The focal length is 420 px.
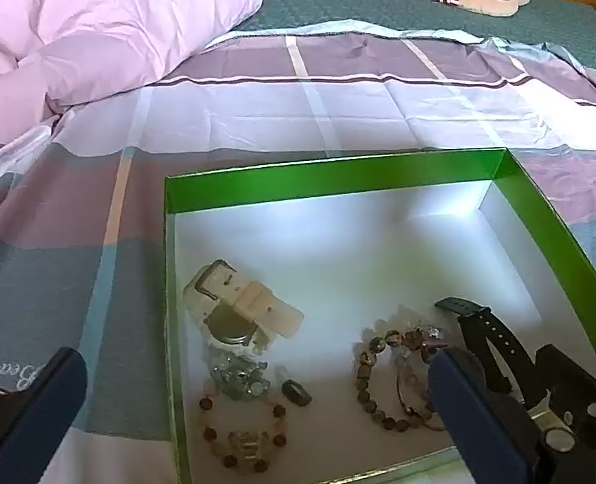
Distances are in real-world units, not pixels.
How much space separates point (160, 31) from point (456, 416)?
53.1 cm

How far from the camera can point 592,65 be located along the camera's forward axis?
0.695m

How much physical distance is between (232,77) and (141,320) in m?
0.358

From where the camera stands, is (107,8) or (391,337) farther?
(107,8)

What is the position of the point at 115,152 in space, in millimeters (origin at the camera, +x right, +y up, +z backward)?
(-187, 93, -400)

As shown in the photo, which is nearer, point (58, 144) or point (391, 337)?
point (391, 337)

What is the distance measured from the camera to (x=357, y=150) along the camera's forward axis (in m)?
0.422

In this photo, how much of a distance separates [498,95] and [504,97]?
0.012 m

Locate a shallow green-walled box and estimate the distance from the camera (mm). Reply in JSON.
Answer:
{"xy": [572, 241], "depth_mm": 258}

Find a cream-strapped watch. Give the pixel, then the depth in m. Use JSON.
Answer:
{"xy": [238, 306], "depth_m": 0.231}

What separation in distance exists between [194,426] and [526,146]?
18.29 inches

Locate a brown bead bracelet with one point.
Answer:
(383, 379)

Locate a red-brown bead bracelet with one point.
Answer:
(243,429)

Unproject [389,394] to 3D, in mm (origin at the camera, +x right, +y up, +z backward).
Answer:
(61, -98, -257)

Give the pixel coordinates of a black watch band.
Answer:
(490,336)

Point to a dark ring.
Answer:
(296, 392)

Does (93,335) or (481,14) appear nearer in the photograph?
(93,335)

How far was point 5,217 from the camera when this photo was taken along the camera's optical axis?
0.303 m

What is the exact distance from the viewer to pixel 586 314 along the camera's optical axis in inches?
9.75

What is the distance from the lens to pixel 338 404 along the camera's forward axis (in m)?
0.252

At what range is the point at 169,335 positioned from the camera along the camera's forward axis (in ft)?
0.669

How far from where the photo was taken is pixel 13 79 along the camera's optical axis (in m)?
0.337

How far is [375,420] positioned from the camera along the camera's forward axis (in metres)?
0.246
